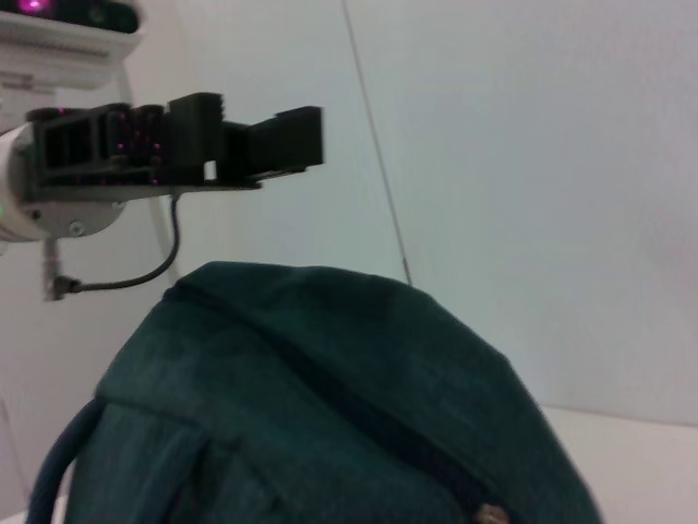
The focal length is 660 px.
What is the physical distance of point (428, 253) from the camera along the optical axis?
2.086 feet

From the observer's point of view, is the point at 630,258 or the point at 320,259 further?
the point at 320,259

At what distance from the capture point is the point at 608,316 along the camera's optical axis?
508 millimetres

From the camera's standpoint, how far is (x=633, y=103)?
1.461ft

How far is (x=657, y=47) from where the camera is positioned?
42.2 cm

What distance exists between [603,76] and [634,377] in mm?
223

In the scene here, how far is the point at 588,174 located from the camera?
1.593 feet

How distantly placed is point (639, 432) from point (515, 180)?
0.215 metres

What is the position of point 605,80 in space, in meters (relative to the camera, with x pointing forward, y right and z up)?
(0.455, 0.170, 0.126)

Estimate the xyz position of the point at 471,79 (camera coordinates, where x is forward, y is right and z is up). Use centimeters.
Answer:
(54.0, 9.4, 15.1)

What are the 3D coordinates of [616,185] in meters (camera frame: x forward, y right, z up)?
(0.472, 0.185, 0.057)

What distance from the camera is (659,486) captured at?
17.28 inches

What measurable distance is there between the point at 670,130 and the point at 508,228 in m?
0.154

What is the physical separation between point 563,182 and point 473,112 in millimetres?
98

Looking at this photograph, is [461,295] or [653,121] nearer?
[653,121]

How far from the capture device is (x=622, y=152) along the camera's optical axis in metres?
0.462

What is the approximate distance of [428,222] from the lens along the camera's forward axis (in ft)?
2.048

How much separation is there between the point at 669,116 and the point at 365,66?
0.300m

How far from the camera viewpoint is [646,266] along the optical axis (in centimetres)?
47.3

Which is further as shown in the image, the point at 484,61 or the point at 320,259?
the point at 320,259

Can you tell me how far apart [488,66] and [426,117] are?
82 mm
